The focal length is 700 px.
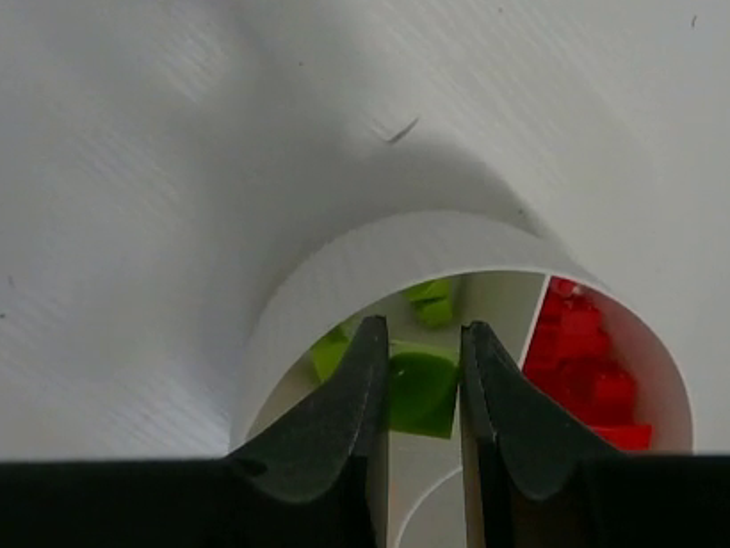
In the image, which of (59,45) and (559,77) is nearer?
(59,45)

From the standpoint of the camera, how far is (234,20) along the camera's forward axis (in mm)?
248

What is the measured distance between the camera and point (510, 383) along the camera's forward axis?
0.337ft

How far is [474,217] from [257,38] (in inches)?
4.14

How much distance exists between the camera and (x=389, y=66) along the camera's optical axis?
0.259 metres

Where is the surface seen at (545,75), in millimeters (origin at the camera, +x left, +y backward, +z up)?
(-71, -268, 79)

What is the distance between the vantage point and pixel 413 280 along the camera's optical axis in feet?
0.635

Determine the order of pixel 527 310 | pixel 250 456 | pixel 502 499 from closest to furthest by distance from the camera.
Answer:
pixel 502 499 → pixel 250 456 → pixel 527 310

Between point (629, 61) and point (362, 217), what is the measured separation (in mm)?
125

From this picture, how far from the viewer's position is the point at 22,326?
275 millimetres

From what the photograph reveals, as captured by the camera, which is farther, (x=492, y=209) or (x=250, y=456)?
(x=492, y=209)

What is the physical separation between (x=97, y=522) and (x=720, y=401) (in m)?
0.356

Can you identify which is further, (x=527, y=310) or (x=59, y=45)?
(x=59, y=45)

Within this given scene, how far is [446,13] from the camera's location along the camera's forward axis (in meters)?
0.255

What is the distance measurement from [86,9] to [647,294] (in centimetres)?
25.1

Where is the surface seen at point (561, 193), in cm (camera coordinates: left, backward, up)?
(-8.2, -28.5, 3.4)

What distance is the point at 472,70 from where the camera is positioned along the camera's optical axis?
263 mm

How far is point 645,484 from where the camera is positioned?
0.108 ft

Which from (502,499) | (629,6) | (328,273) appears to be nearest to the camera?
(502,499)

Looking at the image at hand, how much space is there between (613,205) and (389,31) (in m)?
0.120

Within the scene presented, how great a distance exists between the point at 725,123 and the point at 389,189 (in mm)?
149

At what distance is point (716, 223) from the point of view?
29.9 centimetres

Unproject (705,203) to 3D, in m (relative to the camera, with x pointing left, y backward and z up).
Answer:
(-0.151, -0.295, 0.031)
